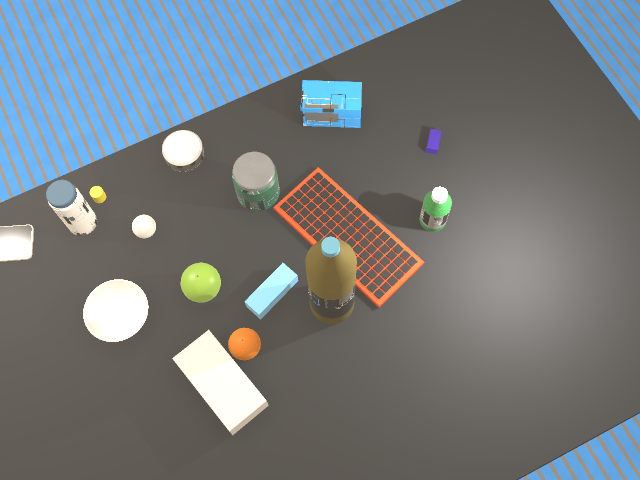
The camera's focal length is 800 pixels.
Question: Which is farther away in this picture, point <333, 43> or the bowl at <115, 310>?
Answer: point <333, 43>

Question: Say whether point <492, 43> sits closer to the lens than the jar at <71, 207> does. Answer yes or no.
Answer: no

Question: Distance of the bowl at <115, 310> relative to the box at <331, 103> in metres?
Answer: ~0.61 meters

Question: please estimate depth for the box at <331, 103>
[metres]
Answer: ~1.67 meters

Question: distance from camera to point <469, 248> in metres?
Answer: ~1.62 meters

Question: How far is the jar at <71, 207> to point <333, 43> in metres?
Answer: ~1.33 meters

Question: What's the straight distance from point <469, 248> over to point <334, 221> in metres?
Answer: ~0.28 meters

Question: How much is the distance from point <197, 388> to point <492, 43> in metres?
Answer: ~1.00 meters

